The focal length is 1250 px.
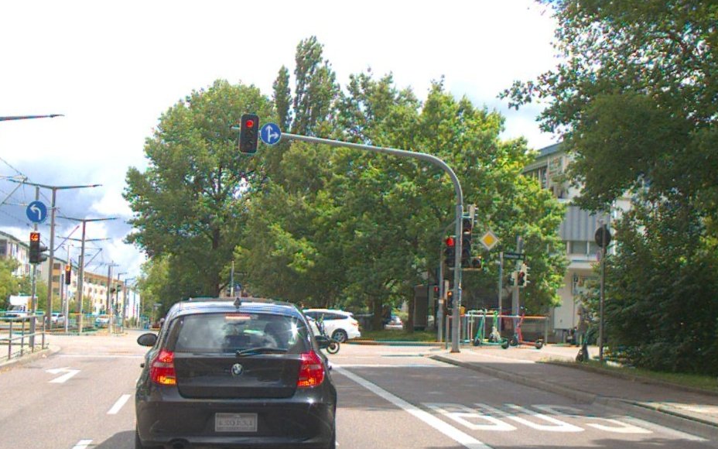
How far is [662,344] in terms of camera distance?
26295mm

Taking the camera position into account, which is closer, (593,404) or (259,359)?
(259,359)

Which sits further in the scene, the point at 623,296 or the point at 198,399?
the point at 623,296

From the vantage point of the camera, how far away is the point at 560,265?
209 feet

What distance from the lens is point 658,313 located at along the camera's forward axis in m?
26.4

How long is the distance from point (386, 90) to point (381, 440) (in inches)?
2516

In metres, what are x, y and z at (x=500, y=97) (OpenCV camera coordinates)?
(2.49, -2.14, 22.56)

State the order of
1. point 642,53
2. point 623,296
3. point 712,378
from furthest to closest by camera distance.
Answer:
point 623,296 > point 642,53 > point 712,378

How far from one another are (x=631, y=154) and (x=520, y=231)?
41.6 meters

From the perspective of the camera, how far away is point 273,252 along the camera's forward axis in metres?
73.9

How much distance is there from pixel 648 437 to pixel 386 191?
60.0 metres

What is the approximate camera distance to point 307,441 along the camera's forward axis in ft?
32.5

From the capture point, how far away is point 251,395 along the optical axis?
32.7 feet

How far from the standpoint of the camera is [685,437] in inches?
559

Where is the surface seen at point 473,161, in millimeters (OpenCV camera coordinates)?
(5630, -2937, 62524)

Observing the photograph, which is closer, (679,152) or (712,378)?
(679,152)

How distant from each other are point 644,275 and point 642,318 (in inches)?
69.3

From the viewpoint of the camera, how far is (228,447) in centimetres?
995

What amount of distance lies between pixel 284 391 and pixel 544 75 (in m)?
13.6

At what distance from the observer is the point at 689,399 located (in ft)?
60.3

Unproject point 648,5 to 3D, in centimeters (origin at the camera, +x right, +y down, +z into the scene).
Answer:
(473, -340, 2111)

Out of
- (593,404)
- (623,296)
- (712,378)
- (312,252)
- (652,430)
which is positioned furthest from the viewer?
(312,252)

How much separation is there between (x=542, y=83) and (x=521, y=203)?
4438cm
